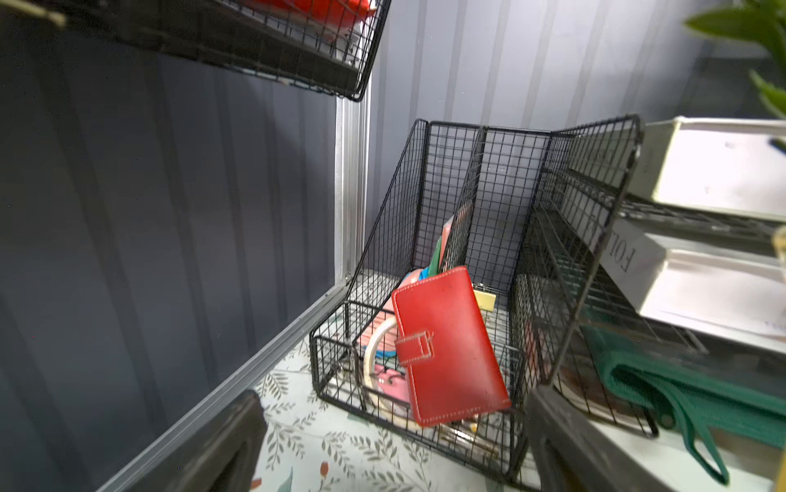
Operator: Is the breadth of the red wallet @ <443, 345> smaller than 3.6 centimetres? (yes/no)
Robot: No.
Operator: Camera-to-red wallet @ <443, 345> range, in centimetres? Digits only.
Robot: 22.1
